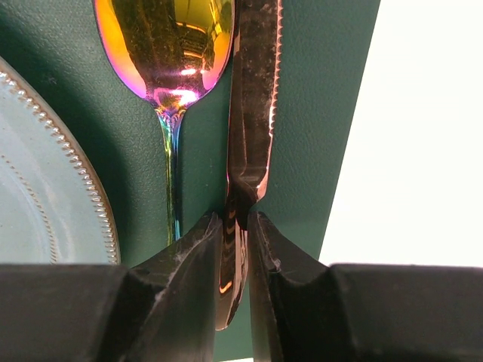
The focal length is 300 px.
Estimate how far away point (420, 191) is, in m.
0.171
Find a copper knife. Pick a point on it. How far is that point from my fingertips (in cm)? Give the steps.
Where the fingertips would meet: pixel (234, 215), depth ≈ 14.9 cm
Copper knife: pixel (257, 43), depth ≈ 10.9 cm
Forward = object depth - fingertip depth = 10.9 - 14.9 = -4.0 cm
Right of the fingertips ≈ 0.9 cm
Down from the fingertips ≈ -6.9 cm
Distance = √(forward² + right² + down²) = √((-4.0)² + 0.9² + (-6.9)²) = 8.0 cm
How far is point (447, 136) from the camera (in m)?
0.155
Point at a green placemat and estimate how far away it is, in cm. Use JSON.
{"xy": [49, 38], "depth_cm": 10.5}
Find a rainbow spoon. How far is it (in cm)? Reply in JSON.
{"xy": [167, 47], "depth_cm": 9.8}
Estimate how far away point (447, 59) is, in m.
0.134
